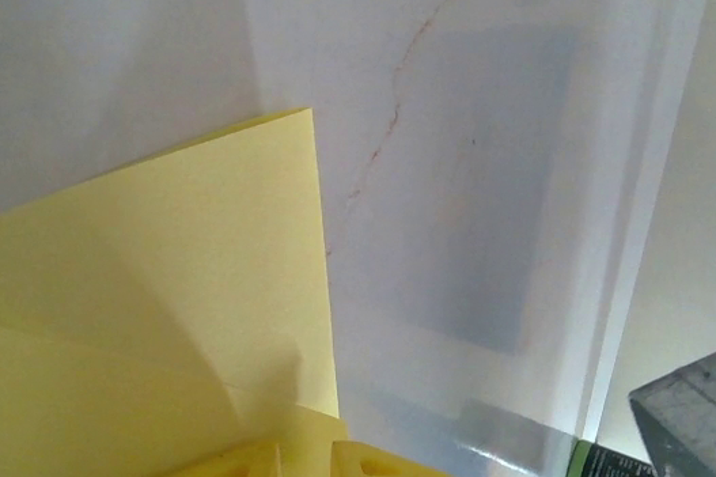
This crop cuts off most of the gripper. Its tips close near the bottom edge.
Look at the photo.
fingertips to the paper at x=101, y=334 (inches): 1.8
